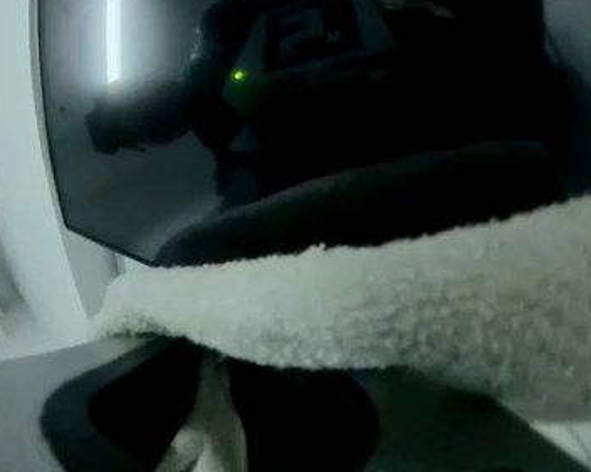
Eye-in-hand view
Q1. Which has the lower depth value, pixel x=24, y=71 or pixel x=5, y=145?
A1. Pixel x=24, y=71

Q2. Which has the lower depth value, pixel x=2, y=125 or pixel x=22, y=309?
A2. Pixel x=2, y=125

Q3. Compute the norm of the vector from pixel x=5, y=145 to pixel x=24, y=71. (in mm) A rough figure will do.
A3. ~349 millimetres

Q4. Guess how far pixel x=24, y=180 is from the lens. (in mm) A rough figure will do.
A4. ~469 millimetres

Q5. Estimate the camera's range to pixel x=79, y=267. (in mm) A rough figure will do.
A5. ~600 millimetres

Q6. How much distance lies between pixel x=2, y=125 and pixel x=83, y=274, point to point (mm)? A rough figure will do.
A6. ~572 millimetres

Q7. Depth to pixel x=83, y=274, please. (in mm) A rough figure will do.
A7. ~620 millimetres

